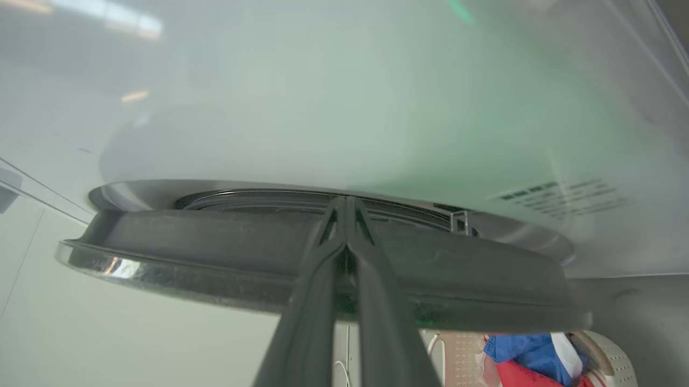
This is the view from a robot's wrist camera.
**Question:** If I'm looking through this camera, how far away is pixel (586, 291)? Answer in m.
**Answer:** Approximately 0.460 metres

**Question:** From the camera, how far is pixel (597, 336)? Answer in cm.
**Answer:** Approximately 35.6 centimetres

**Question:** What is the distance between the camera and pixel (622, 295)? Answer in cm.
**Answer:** Approximately 42.1 centimetres

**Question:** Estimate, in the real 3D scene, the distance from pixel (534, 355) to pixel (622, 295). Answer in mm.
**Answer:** Approximately 183 millimetres

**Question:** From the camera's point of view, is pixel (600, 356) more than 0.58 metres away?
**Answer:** No

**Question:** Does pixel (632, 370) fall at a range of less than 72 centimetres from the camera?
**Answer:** Yes

